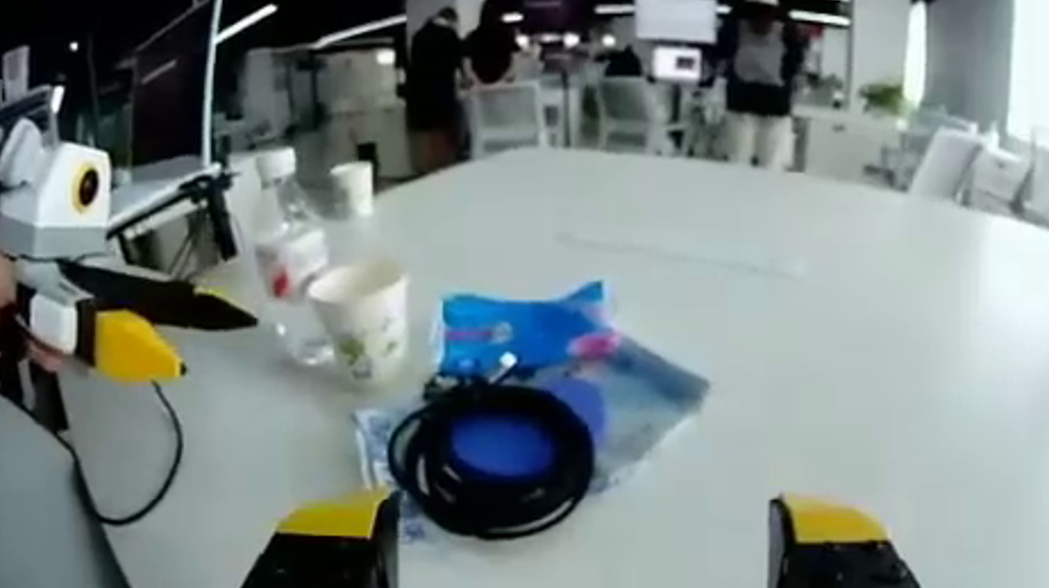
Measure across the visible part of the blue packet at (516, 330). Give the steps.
Real size ≈ 12.7 cm
Edges: (440, 338), (608, 322)
Size in the image = √((608 - 440)² + (338 - 322)²) = 169 px
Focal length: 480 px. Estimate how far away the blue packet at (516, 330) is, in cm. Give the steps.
Depth = focal length × real size / size in the image = 480 × 12.7 / 169 = 36.1 cm
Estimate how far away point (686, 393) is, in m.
0.293
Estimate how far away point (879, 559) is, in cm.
6.6
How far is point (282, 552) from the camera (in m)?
0.071
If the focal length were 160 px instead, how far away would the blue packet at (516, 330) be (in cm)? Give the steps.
Depth = focal length × real size / size in the image = 160 × 12.7 / 169 = 12.0 cm
